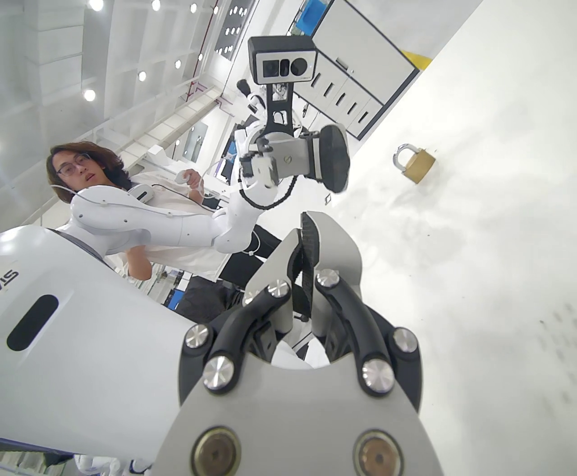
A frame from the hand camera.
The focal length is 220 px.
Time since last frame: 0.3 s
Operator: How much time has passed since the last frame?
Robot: 0.3 s
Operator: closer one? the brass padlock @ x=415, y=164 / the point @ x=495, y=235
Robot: point @ x=495, y=235
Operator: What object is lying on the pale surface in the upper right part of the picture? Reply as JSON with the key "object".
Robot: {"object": "padlock"}
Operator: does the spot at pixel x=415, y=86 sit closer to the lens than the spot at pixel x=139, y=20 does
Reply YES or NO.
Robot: YES
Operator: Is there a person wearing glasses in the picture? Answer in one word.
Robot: Yes
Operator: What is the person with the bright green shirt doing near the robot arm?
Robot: The person's shirt is white, not bright green.
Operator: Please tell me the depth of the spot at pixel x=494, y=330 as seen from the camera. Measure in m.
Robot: 0.18
